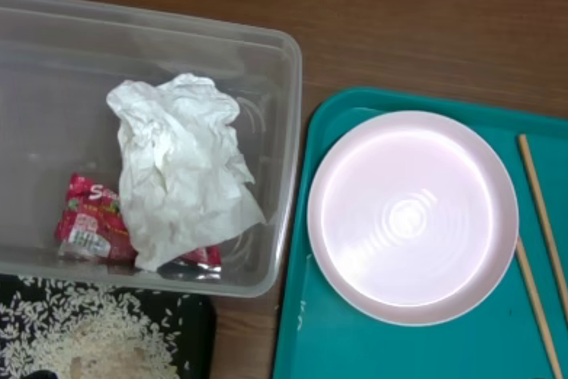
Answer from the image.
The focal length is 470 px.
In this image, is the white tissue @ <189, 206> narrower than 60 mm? No
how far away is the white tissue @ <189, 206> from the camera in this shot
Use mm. I'd estimate 375 mm.
